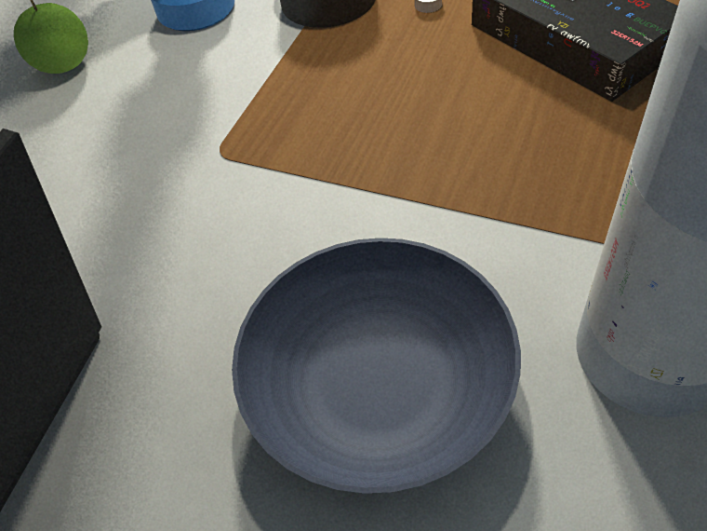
Depth reading at the bowl at <376, 365>?
42.7 cm
Which is closer to the camera if you compare the spot at <484, 254> and the cap at <428, 1>?
The spot at <484, 254>
Please tell me the depth of the spot at <590, 201> as seen from the camera.
49.4 cm
Compare the depth of the spot at <695, 199> and the spot at <444, 401>; which is closer to the camera?
The spot at <695, 199>
Can you estimate how far the cap at <428, 1> is from the spot at <444, 401>?
41.3 cm
